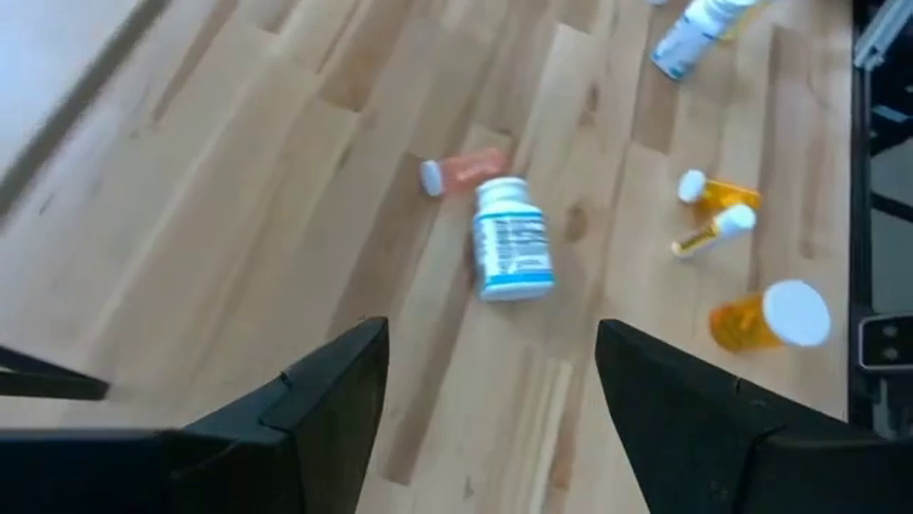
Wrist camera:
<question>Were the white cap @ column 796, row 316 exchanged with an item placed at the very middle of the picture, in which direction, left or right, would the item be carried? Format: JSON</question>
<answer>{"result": "right"}</answer>
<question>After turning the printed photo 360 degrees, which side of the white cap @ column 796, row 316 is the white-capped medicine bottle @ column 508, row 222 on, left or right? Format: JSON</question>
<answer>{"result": "left"}</answer>
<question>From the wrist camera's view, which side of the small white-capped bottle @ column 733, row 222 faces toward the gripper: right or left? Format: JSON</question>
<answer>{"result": "left"}</answer>
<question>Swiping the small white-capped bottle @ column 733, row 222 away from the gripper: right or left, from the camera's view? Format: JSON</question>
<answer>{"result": "right"}</answer>
